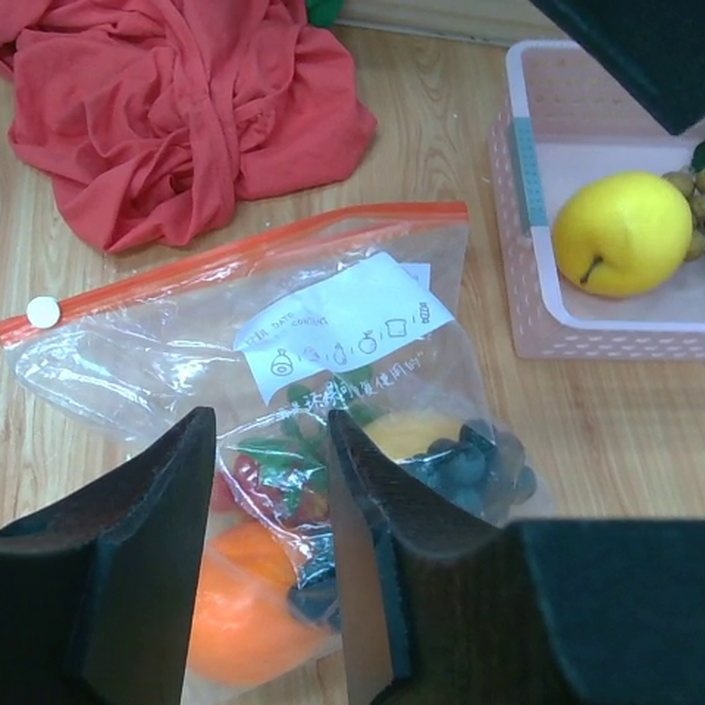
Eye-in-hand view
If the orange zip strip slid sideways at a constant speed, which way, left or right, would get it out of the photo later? Right
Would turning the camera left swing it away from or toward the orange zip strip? Toward
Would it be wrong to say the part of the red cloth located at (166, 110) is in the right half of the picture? Yes
